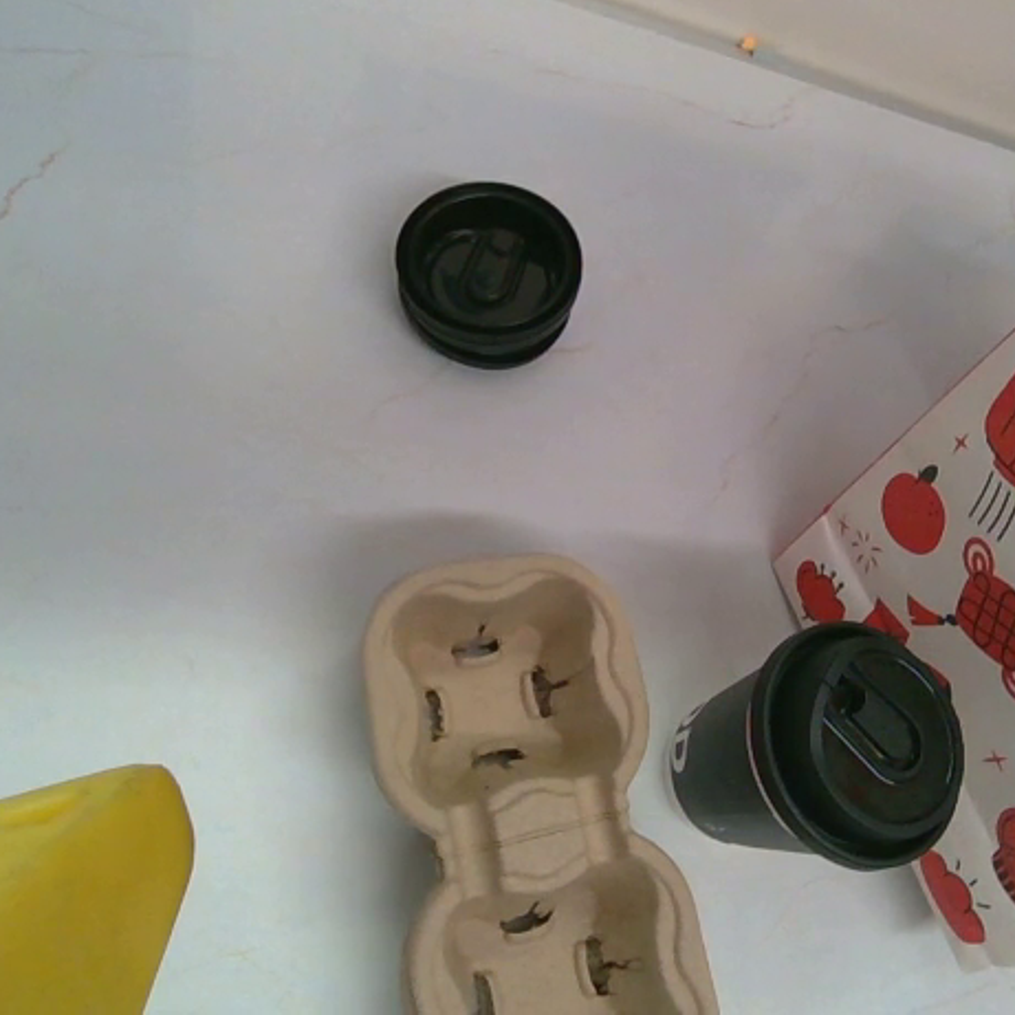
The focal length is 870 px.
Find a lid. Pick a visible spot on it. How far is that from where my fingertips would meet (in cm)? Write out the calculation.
Where the fingertips would meet: pixel (618, 807), depth ≈ 9.4 cm
Lid: pixel (487, 254), depth ≈ 43.8 cm
Forward = object depth - fingertip depth = 43.8 - 9.4 = 34.4 cm
Right of the fingertips ≈ -6.1 cm
Down from the fingertips ≈ -15.2 cm
Total distance = √(forward² + right² + down²) = √(34.4² + (-6.1)² + (-15.2)²) = 38.1 cm
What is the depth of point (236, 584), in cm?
36.0
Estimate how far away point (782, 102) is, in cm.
64.1
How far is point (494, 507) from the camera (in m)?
0.419
